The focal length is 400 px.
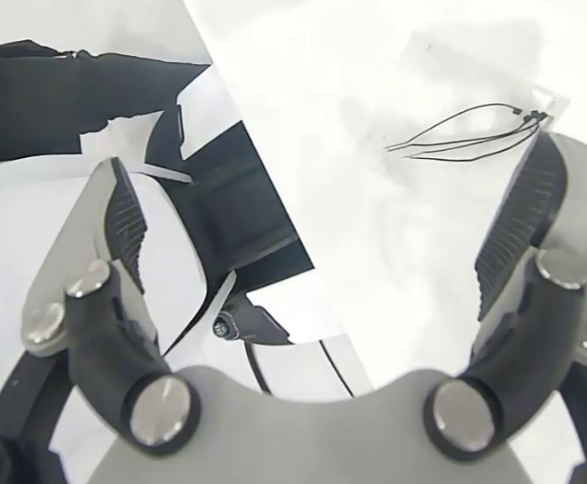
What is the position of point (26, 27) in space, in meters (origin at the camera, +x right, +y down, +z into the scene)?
(-1.128, -0.897, 1.540)

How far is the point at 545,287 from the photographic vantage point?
75 millimetres

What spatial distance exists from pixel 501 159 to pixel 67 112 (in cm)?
74.8

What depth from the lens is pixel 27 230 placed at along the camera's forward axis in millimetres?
287

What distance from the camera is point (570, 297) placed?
7.4 centimetres

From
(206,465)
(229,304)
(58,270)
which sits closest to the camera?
(206,465)

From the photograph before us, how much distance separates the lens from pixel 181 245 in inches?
15.25

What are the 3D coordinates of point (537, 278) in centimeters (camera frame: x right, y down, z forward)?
(4.6, 0.6, 7.5)

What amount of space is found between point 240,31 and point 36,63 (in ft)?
1.904

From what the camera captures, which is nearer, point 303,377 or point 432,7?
point 432,7

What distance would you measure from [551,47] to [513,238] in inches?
7.47

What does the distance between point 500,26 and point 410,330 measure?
0.748 feet

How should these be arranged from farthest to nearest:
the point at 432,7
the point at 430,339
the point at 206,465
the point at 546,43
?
the point at 430,339
the point at 432,7
the point at 546,43
the point at 206,465

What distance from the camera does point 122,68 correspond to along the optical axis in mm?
726

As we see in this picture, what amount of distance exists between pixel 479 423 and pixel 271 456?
0.095 ft

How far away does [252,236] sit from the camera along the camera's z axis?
0.690 meters

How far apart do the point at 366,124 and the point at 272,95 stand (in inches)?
3.38

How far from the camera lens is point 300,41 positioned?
11.00 inches

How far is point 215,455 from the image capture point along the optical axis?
6.4 centimetres

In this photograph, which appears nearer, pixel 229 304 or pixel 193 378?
pixel 193 378

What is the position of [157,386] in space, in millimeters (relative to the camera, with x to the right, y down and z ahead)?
(-20, 20, 67)

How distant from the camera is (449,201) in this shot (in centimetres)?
27.0
